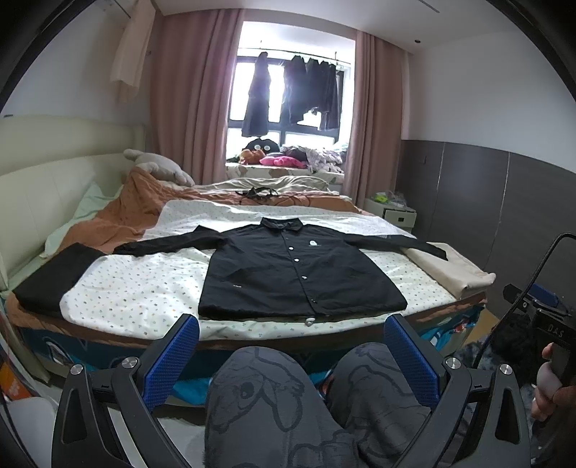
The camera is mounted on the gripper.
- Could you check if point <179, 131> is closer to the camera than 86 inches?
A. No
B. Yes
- B.
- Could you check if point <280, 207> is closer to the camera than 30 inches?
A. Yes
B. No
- B.
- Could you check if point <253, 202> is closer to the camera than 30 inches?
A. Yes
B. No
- B.
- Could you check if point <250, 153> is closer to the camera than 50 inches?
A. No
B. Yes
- A.
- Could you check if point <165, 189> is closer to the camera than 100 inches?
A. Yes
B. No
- A.
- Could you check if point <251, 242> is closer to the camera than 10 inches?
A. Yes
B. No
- B.
